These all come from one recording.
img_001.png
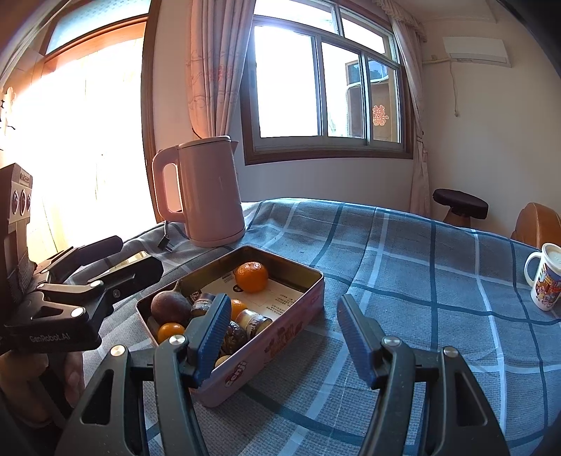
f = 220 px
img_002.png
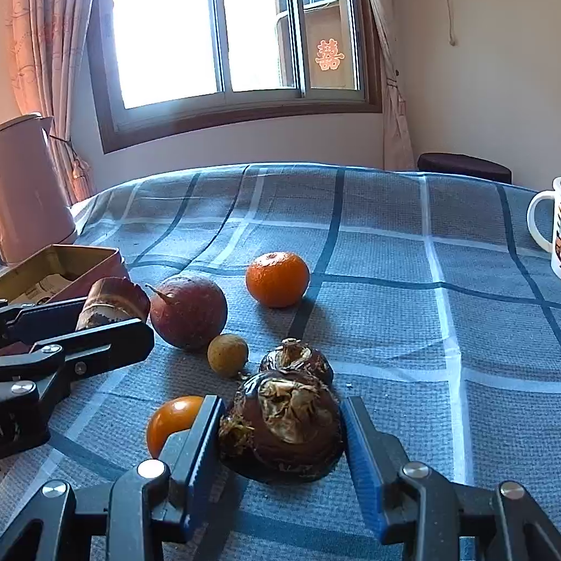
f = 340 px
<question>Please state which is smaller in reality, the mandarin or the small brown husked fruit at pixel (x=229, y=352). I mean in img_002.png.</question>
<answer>small brown husked fruit</answer>
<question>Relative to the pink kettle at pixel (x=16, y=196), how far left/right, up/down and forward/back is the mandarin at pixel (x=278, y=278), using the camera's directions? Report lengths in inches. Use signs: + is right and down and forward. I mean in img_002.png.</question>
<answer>(+15.3, +5.9, -4.6)</answer>
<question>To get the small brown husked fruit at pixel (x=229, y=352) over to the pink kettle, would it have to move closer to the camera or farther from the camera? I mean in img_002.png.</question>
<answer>farther</answer>
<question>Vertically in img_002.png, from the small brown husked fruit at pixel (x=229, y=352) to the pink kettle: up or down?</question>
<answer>up</answer>
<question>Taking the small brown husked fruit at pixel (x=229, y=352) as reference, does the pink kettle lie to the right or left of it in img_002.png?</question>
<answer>left</answer>
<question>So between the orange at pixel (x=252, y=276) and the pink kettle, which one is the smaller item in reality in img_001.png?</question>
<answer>orange</answer>
